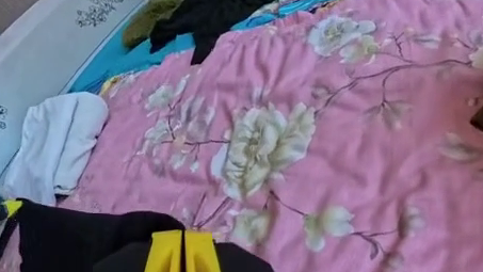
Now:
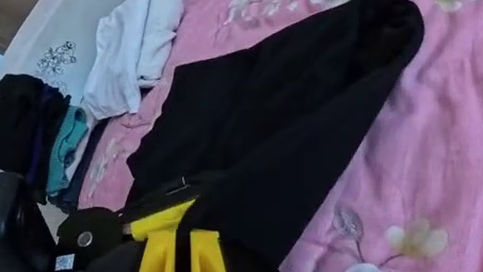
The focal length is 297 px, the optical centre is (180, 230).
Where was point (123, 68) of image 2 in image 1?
[41, 174]
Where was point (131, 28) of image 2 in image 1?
[55, 131]
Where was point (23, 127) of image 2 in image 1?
out of view
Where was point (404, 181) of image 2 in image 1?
out of view
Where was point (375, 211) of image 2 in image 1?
out of view
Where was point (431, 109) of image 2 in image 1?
out of view
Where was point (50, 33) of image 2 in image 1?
out of view
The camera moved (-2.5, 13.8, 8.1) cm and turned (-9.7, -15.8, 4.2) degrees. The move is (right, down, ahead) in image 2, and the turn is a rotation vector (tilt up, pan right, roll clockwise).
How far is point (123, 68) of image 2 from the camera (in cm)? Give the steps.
Same point in image 1: (41, 174)
Lens distortion: too large to triangulate
Depth ≈ 61.8 cm
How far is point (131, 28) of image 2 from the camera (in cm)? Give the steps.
Same point in image 1: (55, 131)
Lens distortion: too large to triangulate
Depth ≈ 60.8 cm
